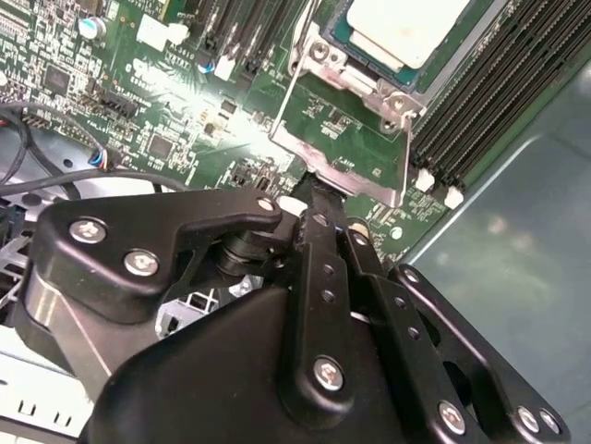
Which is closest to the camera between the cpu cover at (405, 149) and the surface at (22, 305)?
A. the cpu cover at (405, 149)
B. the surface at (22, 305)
B.
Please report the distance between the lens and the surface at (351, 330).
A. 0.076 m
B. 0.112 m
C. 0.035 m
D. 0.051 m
A.
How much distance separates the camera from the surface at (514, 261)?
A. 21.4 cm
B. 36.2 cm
A.
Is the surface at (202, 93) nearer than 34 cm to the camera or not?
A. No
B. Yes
B.
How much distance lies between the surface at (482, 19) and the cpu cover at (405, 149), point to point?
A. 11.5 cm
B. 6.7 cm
B.
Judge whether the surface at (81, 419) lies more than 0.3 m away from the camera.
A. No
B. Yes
A.
